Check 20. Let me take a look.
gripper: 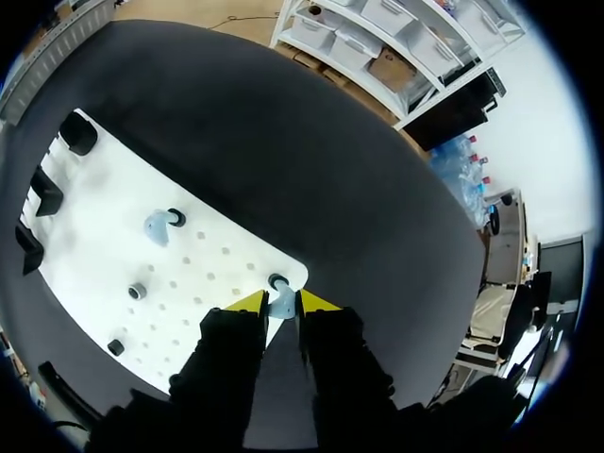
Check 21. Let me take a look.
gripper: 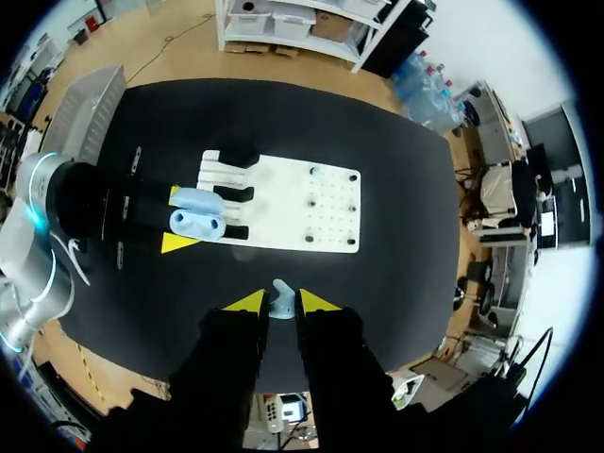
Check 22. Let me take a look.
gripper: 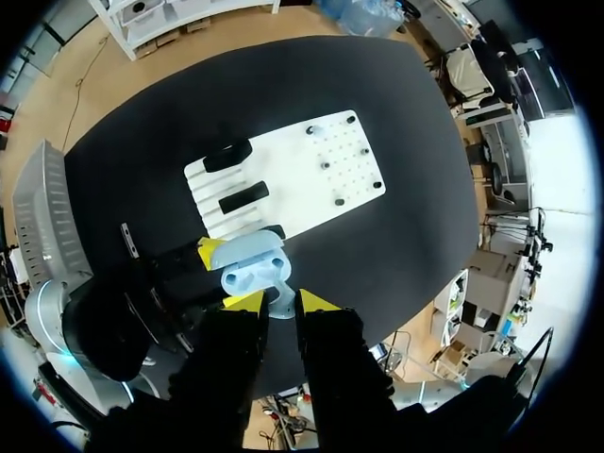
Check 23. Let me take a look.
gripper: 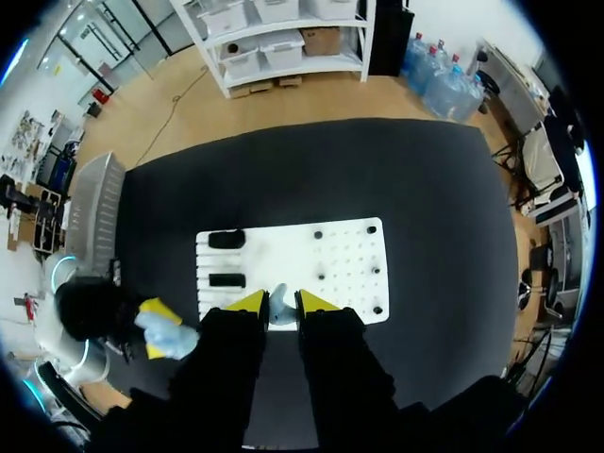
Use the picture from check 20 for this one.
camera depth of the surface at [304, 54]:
1095 millimeters
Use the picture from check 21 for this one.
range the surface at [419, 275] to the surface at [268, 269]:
358 millimeters
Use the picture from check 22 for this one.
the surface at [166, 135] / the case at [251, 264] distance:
264 millimeters
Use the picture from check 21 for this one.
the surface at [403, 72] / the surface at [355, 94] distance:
593 millimeters
